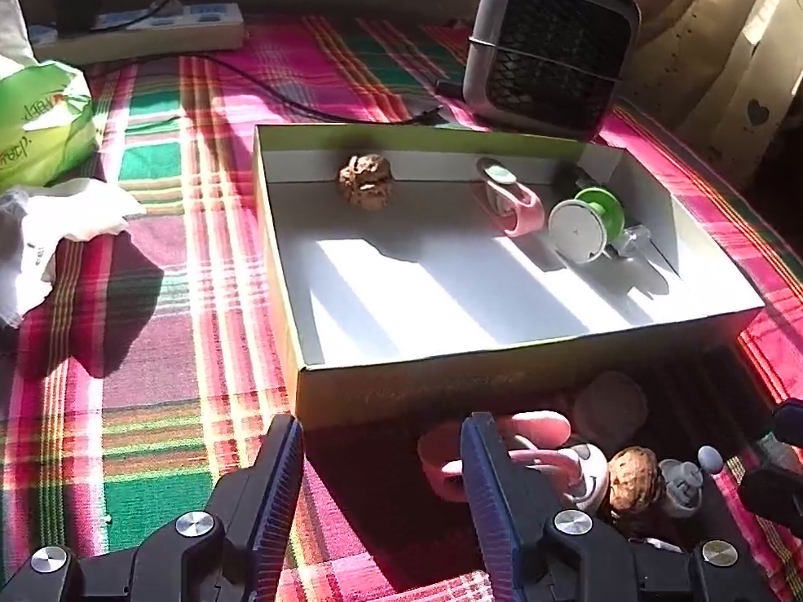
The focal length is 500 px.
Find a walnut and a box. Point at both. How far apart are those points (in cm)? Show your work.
Walnut: pixel (364, 180), depth ≈ 23.1 cm
Box: pixel (405, 309), depth ≈ 20.7 cm
Gap in the image plane ≈ 6.2 cm
Depth gap = 23.1 − 20.7 = 2.4 cm
Distance = √(gap in the image plane² + depth gap²) = √(6.2² + 2.4²) = 6.6 cm
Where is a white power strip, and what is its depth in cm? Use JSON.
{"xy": [215, 26], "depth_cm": 36.0}
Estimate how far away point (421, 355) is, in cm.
14.6
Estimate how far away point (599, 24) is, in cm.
28.5
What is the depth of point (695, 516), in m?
0.162
